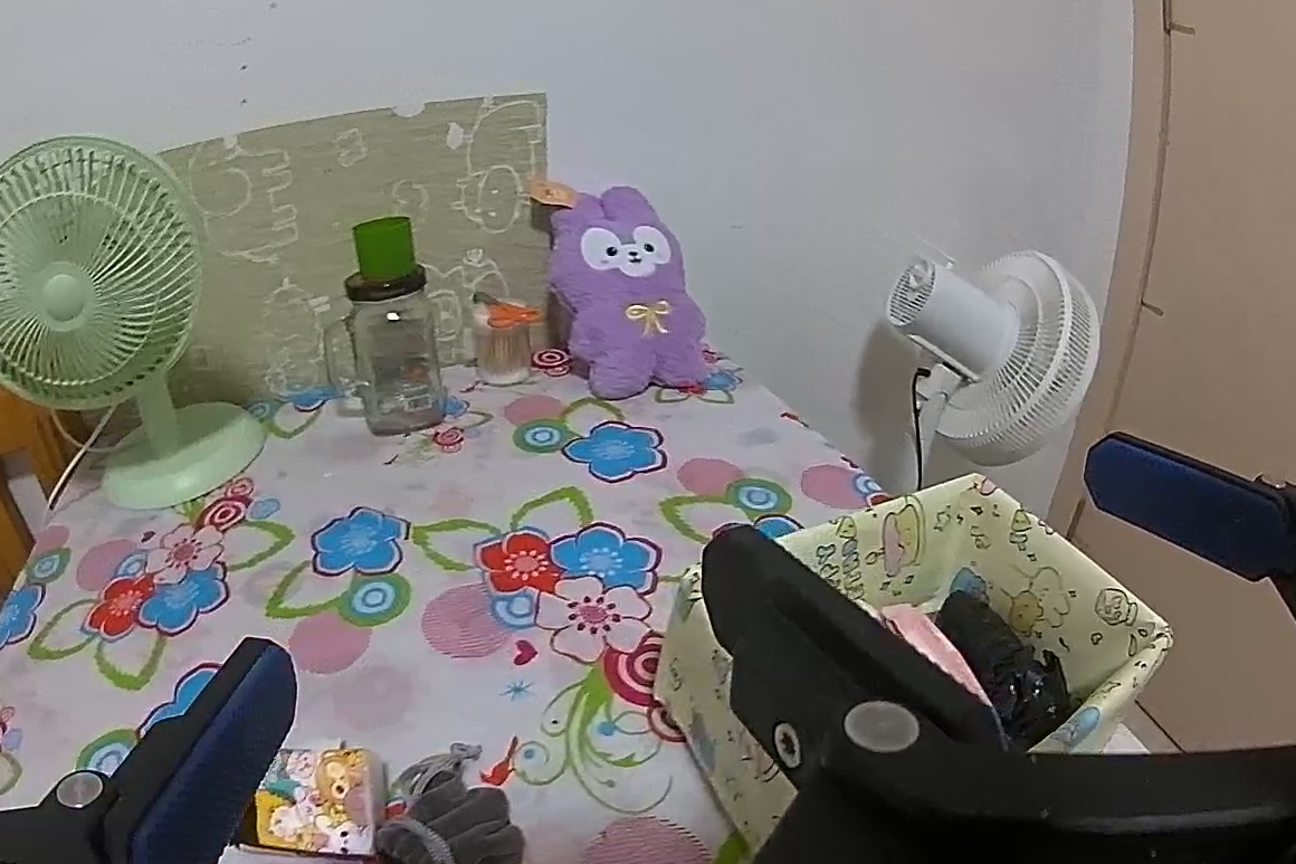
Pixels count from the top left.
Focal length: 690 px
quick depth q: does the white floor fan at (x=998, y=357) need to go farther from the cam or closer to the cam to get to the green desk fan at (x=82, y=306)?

closer

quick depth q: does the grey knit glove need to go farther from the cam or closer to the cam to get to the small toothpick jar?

farther

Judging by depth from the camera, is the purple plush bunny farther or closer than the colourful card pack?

farther

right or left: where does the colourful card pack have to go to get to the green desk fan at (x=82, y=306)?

left

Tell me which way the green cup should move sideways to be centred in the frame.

right

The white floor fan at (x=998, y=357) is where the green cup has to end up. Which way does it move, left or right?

right

